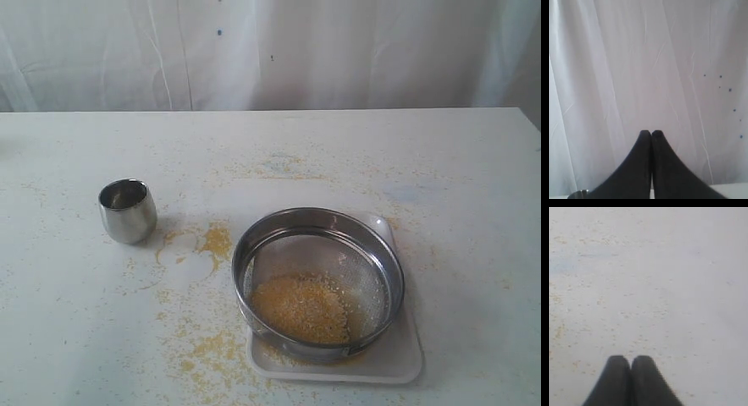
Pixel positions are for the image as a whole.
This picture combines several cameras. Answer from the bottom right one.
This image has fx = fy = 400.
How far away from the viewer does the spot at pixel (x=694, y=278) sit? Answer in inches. I'd estimate 17.9 inches.
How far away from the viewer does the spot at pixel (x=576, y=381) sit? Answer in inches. I'd estimate 13.2 inches.
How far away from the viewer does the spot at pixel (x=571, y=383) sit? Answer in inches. I'd estimate 13.1 inches.
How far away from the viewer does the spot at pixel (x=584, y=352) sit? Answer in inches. I'd estimate 14.2 inches.
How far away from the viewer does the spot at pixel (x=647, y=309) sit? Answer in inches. I'd estimate 16.1 inches.
